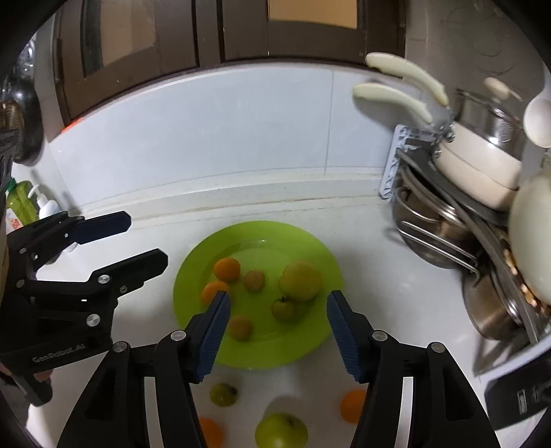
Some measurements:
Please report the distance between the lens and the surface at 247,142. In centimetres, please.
Around 33.0 cm.
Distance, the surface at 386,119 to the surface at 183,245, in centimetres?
About 42.8 cm, straight-line.
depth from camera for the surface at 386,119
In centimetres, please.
Close to 31.0 cm.
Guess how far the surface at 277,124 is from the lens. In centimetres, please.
I'd say 31.3 cm.
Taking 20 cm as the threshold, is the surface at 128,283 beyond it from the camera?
no
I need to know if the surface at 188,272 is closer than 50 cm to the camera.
yes
